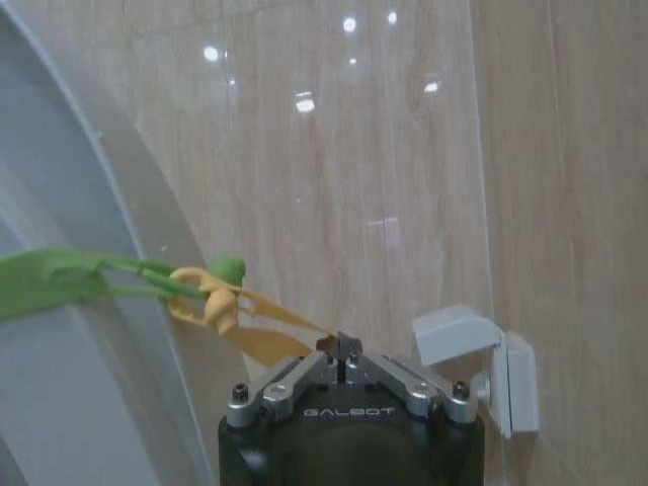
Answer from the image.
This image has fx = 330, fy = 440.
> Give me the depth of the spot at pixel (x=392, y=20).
Approx. 0.603 m
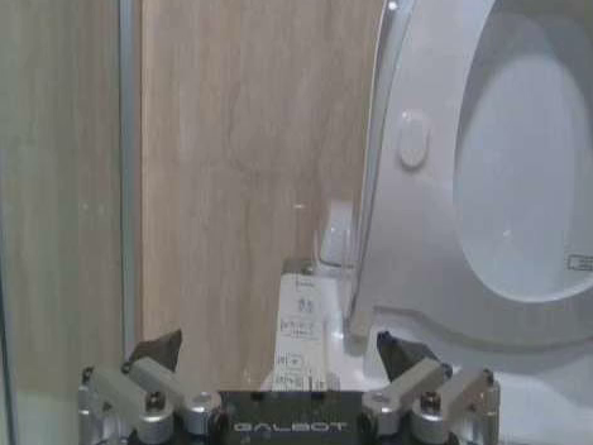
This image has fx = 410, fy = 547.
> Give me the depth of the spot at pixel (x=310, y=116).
Approx. 0.831 m
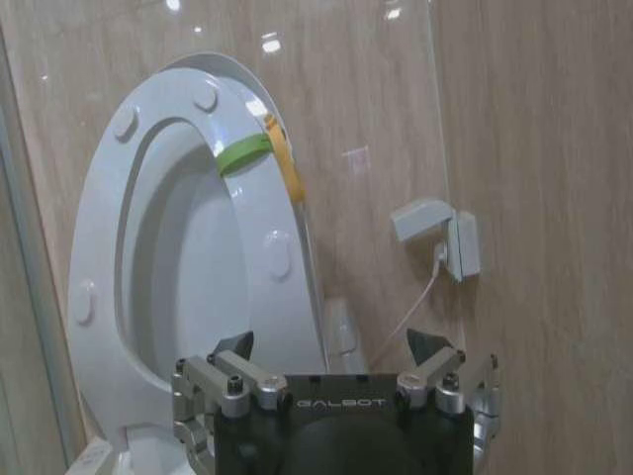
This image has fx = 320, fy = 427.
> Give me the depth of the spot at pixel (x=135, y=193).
Approx. 0.499 m
